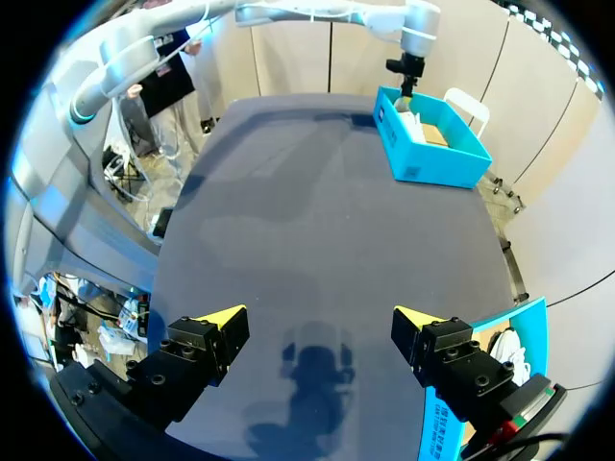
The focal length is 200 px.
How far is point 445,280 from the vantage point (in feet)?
1.307

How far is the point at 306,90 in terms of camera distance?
152.6 centimetres

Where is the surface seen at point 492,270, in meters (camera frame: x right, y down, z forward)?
(0.474, 0.094, 0.406)

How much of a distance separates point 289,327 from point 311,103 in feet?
2.753

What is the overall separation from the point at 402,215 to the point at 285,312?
352 millimetres

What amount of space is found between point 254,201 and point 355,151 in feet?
1.105

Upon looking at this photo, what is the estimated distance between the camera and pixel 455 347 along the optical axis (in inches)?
2.55

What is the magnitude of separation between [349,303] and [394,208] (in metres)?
0.261

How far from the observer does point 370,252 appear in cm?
43.0

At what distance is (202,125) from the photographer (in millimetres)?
1871

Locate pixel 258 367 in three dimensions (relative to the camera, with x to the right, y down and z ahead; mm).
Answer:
(-120, 252, 317)

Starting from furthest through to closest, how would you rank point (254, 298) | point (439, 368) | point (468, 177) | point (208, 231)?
point (468, 177) > point (208, 231) > point (254, 298) > point (439, 368)

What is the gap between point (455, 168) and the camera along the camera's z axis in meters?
0.459

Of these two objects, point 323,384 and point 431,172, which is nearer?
point 323,384

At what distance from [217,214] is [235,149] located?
0.264 meters

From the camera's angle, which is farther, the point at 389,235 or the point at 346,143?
the point at 346,143

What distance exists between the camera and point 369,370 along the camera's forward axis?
318 mm

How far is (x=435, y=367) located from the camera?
0.061m

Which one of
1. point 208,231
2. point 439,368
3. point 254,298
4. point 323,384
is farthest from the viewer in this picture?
point 208,231

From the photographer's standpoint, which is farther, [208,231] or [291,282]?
[208,231]

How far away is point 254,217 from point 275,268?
141 mm

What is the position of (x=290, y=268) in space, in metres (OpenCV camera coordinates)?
(-0.063, 0.066, 0.412)

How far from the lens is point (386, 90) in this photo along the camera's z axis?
0.576 meters
